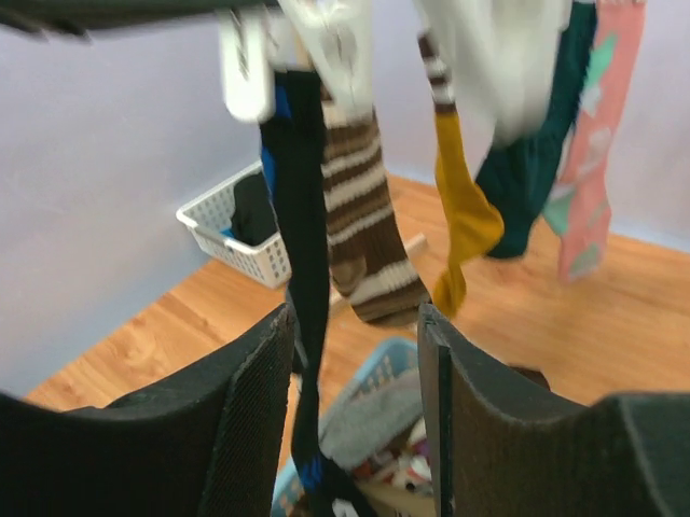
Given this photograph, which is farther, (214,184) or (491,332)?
(214,184)

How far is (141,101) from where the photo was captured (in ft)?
2.203

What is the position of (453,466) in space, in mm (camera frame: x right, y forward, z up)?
(21, 88, -40)

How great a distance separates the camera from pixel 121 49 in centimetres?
63.3

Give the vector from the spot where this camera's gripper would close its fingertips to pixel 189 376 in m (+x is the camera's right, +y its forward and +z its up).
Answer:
(-0.034, -0.058, -0.004)

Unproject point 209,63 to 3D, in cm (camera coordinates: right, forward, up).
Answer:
(-20.8, 72.9, 30.3)

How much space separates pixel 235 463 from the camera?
0.291ft

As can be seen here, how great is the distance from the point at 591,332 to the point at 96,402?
2.013ft

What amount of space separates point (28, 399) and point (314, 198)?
0.568m

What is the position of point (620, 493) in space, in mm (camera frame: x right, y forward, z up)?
(22, 35, -19)

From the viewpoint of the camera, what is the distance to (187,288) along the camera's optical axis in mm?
736

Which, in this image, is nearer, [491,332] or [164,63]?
[491,332]

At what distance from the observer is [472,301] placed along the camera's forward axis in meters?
0.610

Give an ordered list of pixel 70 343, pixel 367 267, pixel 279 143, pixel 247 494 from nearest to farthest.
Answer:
pixel 247 494
pixel 279 143
pixel 367 267
pixel 70 343

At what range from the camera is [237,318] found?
2.179 ft

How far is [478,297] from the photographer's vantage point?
0.613m

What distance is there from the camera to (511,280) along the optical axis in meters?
0.627

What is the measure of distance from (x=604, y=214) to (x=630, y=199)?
133 mm

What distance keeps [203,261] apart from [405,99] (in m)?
0.448

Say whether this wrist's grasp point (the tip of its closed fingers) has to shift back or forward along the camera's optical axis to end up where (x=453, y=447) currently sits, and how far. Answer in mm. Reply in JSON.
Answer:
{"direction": "back", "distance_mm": 62}

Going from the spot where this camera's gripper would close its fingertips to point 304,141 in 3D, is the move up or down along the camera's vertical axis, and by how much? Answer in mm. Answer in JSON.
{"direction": "up", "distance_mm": 81}

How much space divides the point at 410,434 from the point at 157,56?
611mm

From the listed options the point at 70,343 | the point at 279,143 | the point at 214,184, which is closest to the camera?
the point at 279,143

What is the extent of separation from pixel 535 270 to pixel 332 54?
0.523 metres

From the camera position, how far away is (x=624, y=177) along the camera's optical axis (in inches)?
24.39

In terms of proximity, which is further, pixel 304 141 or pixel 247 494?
pixel 304 141

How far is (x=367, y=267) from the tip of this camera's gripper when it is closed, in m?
0.240
